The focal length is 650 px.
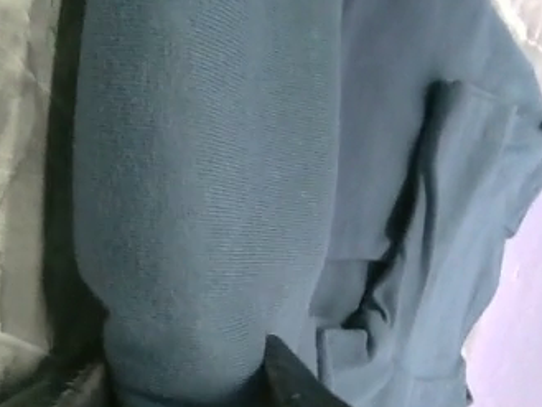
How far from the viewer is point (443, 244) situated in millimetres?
301

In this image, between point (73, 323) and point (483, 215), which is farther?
point (483, 215)

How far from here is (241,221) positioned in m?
0.12

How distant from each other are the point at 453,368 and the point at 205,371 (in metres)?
0.34

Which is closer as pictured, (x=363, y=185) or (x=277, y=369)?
(x=277, y=369)

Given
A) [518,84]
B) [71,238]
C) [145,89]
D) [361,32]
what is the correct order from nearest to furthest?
1. [145,89]
2. [71,238]
3. [361,32]
4. [518,84]

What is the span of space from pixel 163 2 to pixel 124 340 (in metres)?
0.06

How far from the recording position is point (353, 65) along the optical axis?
205mm

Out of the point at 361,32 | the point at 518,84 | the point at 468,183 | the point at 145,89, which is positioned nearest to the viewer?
the point at 145,89

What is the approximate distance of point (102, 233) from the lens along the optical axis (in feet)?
0.36

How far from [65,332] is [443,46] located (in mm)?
188

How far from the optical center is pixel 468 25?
274mm

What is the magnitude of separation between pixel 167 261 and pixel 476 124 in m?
0.23

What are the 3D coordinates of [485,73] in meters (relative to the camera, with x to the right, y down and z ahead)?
(0.097, -0.059, 0.314)

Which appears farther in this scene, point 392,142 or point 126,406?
point 392,142

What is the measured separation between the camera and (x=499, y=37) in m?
0.32

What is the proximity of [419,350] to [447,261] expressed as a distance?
4.7 cm

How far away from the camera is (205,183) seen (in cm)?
11.3

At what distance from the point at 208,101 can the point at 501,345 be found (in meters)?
0.54

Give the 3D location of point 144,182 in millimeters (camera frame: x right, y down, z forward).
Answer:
(-21, -3, 107)

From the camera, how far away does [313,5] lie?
137 millimetres

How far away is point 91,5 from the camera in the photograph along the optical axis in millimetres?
108

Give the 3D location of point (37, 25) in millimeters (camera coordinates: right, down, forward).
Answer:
(-40, -30, 110)
